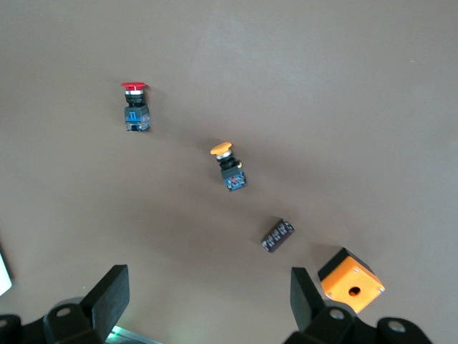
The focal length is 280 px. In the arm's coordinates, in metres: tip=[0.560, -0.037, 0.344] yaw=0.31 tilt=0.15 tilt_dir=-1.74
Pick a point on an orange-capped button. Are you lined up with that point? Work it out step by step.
Orange-capped button: pixel (229, 167)
Where the gripper would land: (235, 160)
Offset right in the picture ~ -0.010 m
Offset up in the picture ~ -0.009 m
Picture right, in the arm's axes = (cos(yaw), sin(yaw)) = (cos(0.31), sin(0.31)) = (0.952, 0.305)
Picture up, in the arm's axes = (-sin(yaw), cos(yaw)) = (-0.305, 0.952)
Move = offset right * picture right + offset up * picture up = -0.010 * (0.952, 0.305) + (-0.009) * (-0.305, 0.952) = (-0.007, -0.012) m
Goal = tip + move = (0.560, -0.037) + (-0.007, -0.012) = (0.553, -0.049) m
Distance to move = sqrt((-0.007)**2 + (-0.012)**2) = 0.014 m
Lined up (within 0.02 m)? 0.014 < 0.02, so yes
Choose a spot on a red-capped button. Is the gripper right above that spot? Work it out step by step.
Red-capped button: pixel (134, 107)
Where the gripper would land: (235, 160)
Offset right in the picture ~ -0.163 m
Offset up in the picture ~ 0.092 m
Picture right, in the arm's axes = (cos(yaw), sin(yaw)) = (cos(0.31), sin(0.31)) = (0.952, 0.305)
Picture up, in the arm's axes = (-sin(yaw), cos(yaw)) = (-0.305, 0.952)
Move = offset right * picture right + offset up * picture up = -0.163 * (0.952, 0.305) + 0.092 * (-0.305, 0.952) = (-0.183, 0.038) m
Goal = tip + move = (0.560, -0.037) + (-0.183, 0.038) = (0.377, 0.001) m
Distance to move = sqrt((-0.183)**2 + 0.038**2) = 0.187 m
Lined up (within 0.02 m)? 0.187 >= 0.02, so no
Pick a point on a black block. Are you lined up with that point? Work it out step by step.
Black block: pixel (277, 236)
Where the gripper would land: (235, 160)
Offset right in the picture ~ 0.077 m
Offset up in the picture ~ -0.140 m
Picture right, in the arm's axes = (cos(yaw), sin(yaw)) = (cos(0.31), sin(0.31)) = (0.952, 0.305)
Picture up, in the arm's axes = (-sin(yaw), cos(yaw)) = (-0.305, 0.952)
Move = offset right * picture right + offset up * picture up = 0.077 * (0.952, 0.305) + (-0.140) * (-0.305, 0.952) = (0.116, -0.110) m
Goal = tip + move = (0.560, -0.037) + (0.116, -0.110) = (0.676, -0.147) m
Distance to move = sqrt(0.116**2 + (-0.110)**2) = 0.160 m
Lined up (within 0.02 m)? 0.160 >= 0.02, so no
